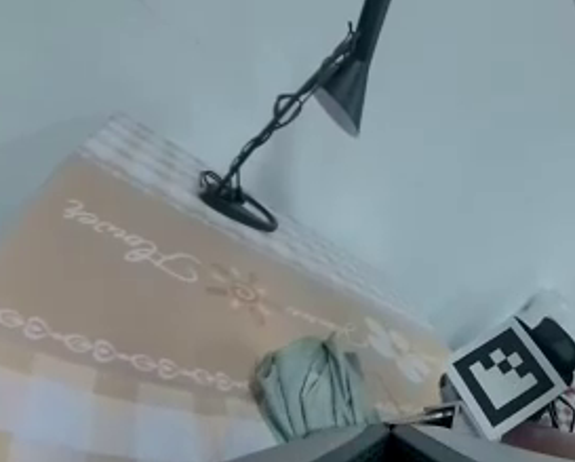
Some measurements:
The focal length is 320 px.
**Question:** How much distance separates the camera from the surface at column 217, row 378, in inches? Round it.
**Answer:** I'd say 11 inches.

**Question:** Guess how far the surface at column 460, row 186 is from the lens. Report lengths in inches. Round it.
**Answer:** About 45 inches.

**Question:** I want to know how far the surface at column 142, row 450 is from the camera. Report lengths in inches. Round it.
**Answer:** About 7 inches.

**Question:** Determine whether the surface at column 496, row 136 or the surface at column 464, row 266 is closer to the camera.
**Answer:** The surface at column 496, row 136, it seems.

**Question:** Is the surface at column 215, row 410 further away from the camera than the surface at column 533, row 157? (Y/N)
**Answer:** N

